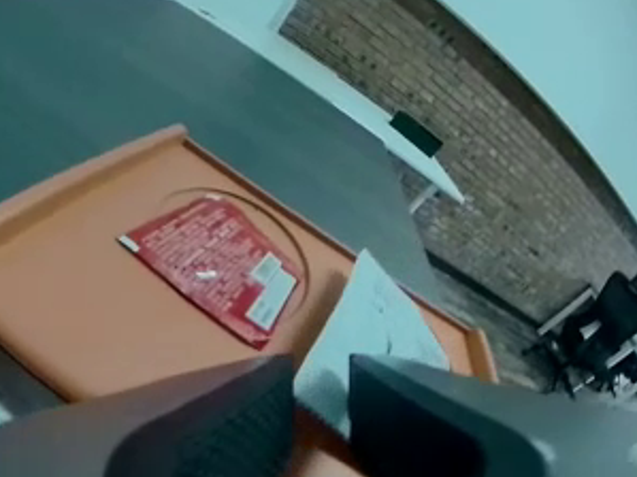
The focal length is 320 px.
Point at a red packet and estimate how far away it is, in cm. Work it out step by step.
Position in the image: (209, 262)
Opposite edges: (167, 215), (282, 314)
Apparent size = √((282 − 167)² + (314 − 215)²) = 152 px
Actual size ≈ 6.5 cm
Depth = focal length × actual size ÷ apparent size = 320 × 6.5 ÷ 152 = 13.7 cm
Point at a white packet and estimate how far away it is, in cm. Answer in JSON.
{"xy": [365, 314], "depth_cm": 13.8}
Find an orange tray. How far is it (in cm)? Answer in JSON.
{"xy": [50, 299], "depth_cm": 7.8}
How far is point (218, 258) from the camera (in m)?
0.13
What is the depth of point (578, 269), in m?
2.29
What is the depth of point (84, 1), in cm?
43.6
